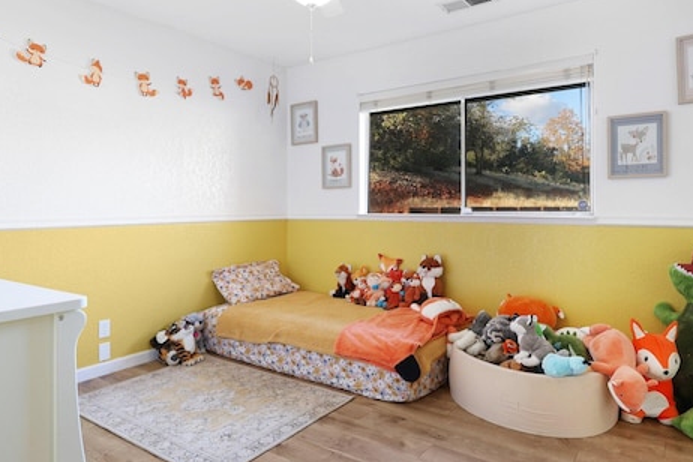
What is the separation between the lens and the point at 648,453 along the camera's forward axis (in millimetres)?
2042

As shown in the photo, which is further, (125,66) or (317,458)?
(125,66)

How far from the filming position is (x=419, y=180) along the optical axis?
3.67 metres

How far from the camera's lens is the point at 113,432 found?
7.75ft

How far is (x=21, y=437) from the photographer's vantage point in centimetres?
105

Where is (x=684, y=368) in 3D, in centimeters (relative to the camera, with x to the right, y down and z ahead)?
(173, 70, 232)

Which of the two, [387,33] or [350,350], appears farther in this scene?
[387,33]

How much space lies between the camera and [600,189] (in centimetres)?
278

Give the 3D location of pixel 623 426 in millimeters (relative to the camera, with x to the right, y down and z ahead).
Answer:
(1399, 985, 2306)

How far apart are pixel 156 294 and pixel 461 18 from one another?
291 centimetres

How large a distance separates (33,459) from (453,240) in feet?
9.08

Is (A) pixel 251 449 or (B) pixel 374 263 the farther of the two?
(B) pixel 374 263

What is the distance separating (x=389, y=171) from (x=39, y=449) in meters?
3.11

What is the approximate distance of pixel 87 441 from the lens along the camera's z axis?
2.29m

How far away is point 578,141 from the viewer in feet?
9.64

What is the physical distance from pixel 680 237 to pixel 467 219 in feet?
4.18

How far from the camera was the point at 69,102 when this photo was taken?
2.94 m

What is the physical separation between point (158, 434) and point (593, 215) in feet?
8.91

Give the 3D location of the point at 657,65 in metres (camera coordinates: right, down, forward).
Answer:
(1.80, -0.96, 2.57)

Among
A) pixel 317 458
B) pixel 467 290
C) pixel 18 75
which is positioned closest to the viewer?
pixel 317 458

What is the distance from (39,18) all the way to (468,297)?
3.24 meters

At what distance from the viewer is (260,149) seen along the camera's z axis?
162 inches

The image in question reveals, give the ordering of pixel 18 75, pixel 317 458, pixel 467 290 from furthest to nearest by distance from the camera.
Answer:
1. pixel 467 290
2. pixel 18 75
3. pixel 317 458
